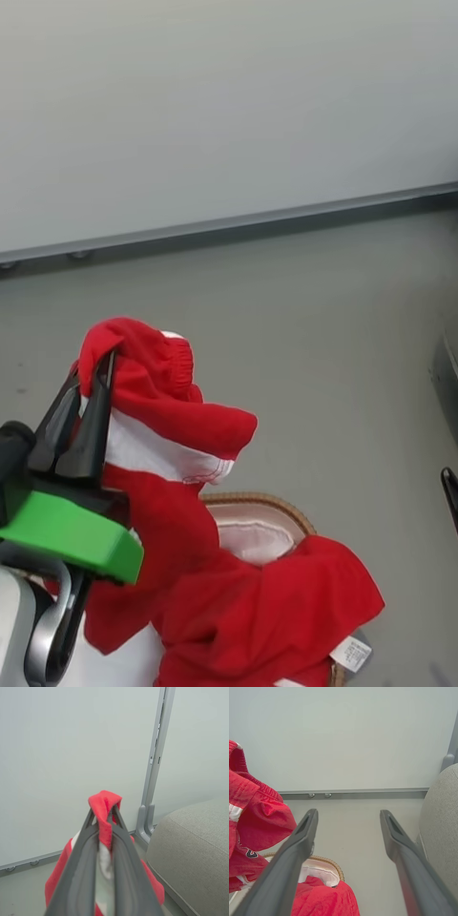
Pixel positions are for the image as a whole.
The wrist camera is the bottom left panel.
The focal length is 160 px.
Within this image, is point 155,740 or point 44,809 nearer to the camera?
point 44,809

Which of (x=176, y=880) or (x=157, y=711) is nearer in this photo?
(x=176, y=880)

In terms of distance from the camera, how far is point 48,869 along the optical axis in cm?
68.2

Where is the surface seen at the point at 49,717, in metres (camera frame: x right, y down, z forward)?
(-0.202, -0.267, 0.459)

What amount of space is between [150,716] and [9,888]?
0.918 metres

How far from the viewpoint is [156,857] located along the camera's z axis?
609 mm

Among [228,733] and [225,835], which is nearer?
[225,835]

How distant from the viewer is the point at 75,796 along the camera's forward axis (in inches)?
24.69

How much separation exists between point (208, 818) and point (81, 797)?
469 millimetres

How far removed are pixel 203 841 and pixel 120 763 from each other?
418 mm

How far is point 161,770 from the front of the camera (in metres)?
0.833

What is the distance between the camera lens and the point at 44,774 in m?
0.524

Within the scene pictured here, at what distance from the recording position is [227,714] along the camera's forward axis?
36.16 inches

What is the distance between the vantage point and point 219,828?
1.639 ft

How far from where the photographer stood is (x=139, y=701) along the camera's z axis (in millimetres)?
604

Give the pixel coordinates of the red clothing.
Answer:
(103, 803)

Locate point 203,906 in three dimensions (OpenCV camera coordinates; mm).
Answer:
(257, 303, 466)

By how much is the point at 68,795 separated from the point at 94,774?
139mm
